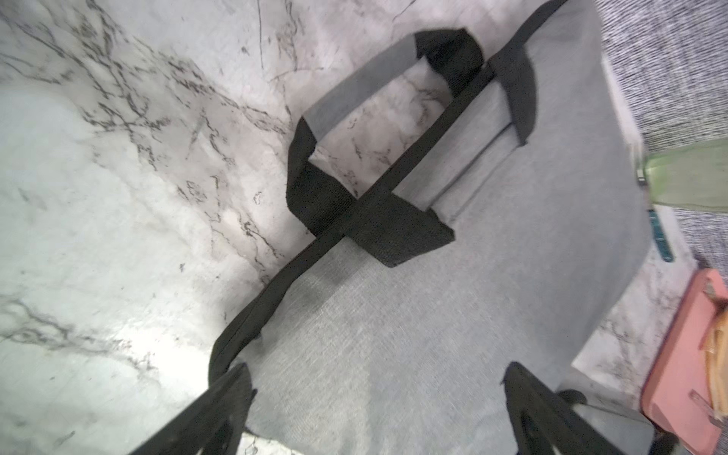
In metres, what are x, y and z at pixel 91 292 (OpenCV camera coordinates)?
(-0.158, 0.033, 0.143)

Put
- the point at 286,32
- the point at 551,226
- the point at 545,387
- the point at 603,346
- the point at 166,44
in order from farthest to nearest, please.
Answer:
1. the point at 603,346
2. the point at 551,226
3. the point at 286,32
4. the point at 166,44
5. the point at 545,387

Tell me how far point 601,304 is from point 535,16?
289 mm

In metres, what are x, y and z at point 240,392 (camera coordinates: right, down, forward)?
(-0.045, 0.052, 0.088)

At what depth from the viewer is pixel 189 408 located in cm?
7.0

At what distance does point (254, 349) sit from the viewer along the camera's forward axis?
14.6cm

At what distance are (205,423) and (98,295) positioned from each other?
0.133 m

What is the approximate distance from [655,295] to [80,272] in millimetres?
663

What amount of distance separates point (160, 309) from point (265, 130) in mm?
123

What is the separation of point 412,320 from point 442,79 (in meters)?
0.177

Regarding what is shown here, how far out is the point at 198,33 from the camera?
147 mm

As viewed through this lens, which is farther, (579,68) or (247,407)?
(579,68)

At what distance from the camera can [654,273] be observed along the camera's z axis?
38.9 centimetres

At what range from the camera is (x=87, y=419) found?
0.150m

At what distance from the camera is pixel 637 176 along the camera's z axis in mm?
340

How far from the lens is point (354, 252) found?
15.6 cm

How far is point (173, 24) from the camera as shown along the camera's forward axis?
0.142 metres

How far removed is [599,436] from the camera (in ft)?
0.198

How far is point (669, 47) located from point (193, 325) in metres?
0.529

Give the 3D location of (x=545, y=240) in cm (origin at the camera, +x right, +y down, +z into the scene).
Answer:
(14.7, 0.8, 21.3)

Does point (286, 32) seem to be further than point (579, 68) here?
No

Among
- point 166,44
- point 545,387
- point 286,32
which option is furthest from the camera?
point 286,32
